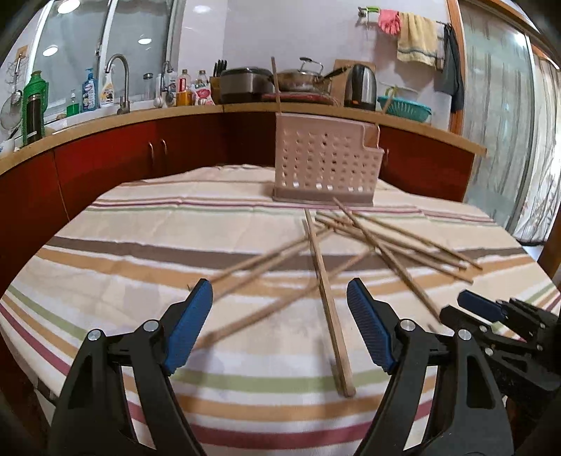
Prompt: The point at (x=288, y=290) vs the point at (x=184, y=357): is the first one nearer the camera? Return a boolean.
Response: False

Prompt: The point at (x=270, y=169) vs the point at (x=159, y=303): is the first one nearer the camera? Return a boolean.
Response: False

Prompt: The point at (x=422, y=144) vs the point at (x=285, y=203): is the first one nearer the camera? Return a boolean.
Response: False

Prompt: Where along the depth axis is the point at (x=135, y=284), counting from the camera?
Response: Its depth is about 17.8 centimetres.

